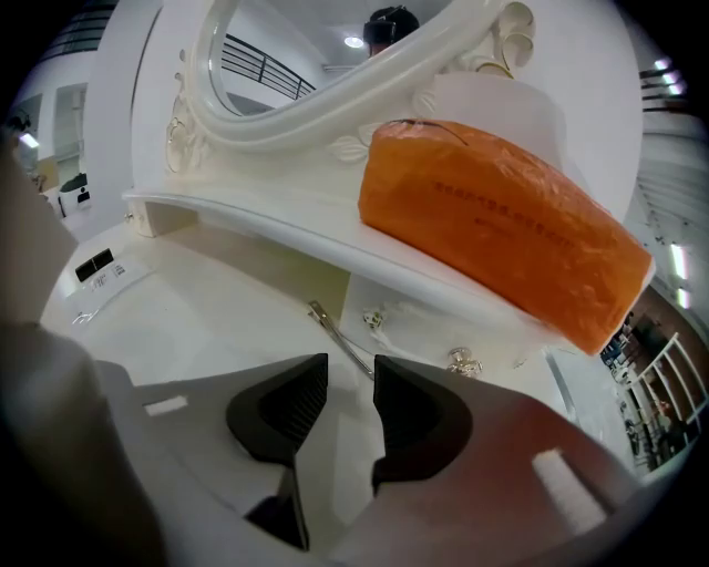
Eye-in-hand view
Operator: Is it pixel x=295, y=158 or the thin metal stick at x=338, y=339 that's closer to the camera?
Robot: the thin metal stick at x=338, y=339
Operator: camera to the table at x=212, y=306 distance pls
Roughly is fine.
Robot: about 13 cm
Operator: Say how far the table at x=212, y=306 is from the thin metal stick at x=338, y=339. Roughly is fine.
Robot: about 13 cm
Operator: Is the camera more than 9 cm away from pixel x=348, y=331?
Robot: yes
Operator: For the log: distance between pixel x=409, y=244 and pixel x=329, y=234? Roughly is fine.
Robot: about 4 cm
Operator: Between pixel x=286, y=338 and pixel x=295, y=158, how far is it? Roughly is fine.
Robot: about 21 cm
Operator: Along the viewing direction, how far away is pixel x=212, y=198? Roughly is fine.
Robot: about 11 cm
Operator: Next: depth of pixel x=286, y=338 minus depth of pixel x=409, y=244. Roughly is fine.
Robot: about 4 cm
